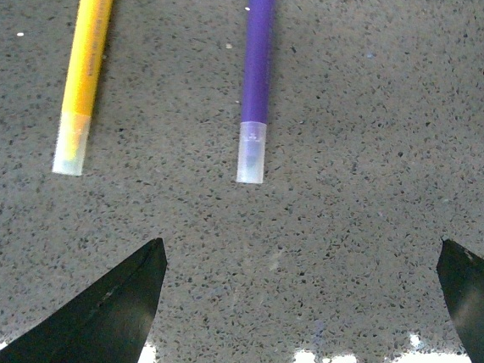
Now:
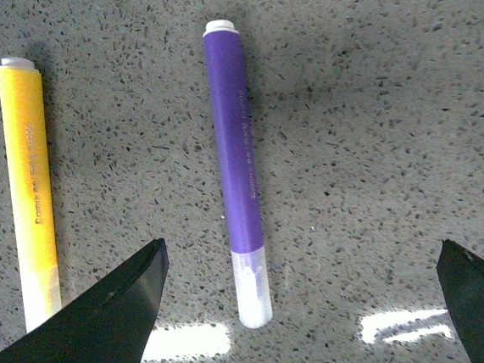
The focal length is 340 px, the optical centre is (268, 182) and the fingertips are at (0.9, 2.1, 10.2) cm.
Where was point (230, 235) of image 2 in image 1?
[242, 110]
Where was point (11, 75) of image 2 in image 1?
out of view
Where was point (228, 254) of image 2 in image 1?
[235, 131]
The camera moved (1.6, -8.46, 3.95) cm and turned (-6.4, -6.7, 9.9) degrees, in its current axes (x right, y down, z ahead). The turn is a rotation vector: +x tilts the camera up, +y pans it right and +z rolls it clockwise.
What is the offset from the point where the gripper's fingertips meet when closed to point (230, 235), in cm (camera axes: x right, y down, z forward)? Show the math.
Same point in image 1: (242, 110)
Lens distortion: small
With the camera's turn undone = (242, 110) rotated by (6.4, 6.7, -9.9) degrees = (266, 72)
Parallax in y = 72 - 235 = -163 px
Pixels from centre = 72 - 182 = -110 px
Depth = (focal length * move down - pixels from centre * move ahead) / parallax = (340 * (-8.46) - (-110) * 3.95) / (-163) = (-2876.4 - (-434.5)) / (-163) = -2441.9 / (-163) = 15.0 cm
Right of the camera = (x - centre x) * depth / focal length = (230 - 268) * 15.0 / 340 = -1.7 cm
Down from the camera = (y - centre y) * depth / focal length = (235 - 182) * 15.0 / 340 = 2.3 cm
From the fingertips = (right, down, depth) - fingertips = (-1.7, 2.3, 15.0) - (0.9, 2.1, 10.2) = (-2.6, 0.2, 4.8) cm
Would the fingertips close on that exact spot? no
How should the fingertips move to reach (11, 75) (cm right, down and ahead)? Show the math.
Same point in image 1: out of view, so can't triangulate
Depth by eye ~ 14.4 cm
Right of the camera ~ -11.1 cm
Down from the camera ~ -4.6 cm
From the fingertips = (right, down, depth) - fingertips = (-11.1, -4.6, 14.4) - (0.9, 2.1, 10.2) = (-12.0, -6.7, 4.2) cm
Would the fingertips close on that exact spot? no
